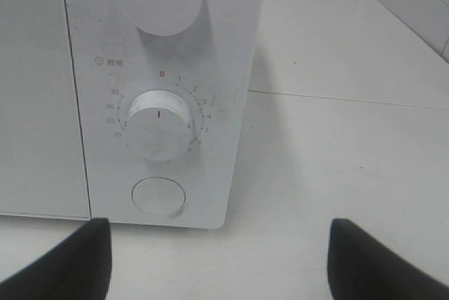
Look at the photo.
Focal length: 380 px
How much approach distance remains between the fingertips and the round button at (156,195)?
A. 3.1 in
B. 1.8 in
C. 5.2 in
C. 5.2 in
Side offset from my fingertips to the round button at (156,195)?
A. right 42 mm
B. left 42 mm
B. left 42 mm
